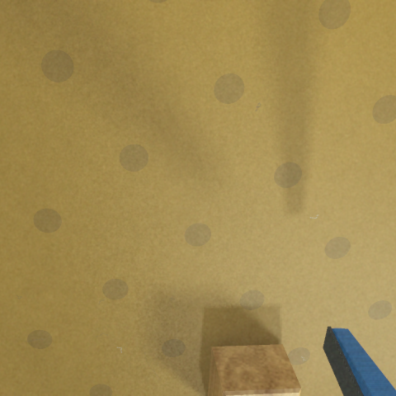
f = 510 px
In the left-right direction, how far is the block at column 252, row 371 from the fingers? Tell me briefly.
Just about 2.9 cm to the right.
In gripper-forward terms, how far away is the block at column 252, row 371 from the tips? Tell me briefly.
Still 1.3 cm.
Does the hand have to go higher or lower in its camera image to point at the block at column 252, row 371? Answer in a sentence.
Move down in the image.
